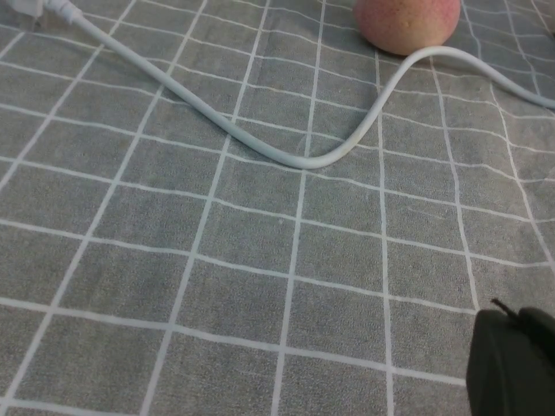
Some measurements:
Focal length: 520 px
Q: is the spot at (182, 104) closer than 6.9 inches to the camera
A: No
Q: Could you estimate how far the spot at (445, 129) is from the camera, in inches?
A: The camera is 14.3 inches from the spot at (445, 129).
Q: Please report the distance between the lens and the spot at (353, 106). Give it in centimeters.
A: The spot at (353, 106) sits about 35.9 centimeters away.
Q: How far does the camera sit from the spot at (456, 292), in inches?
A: Maybe 10.3 inches.
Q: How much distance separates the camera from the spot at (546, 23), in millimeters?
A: Around 538 millimeters.
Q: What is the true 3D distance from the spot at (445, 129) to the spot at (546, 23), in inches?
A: Best guess: 10.9 inches.
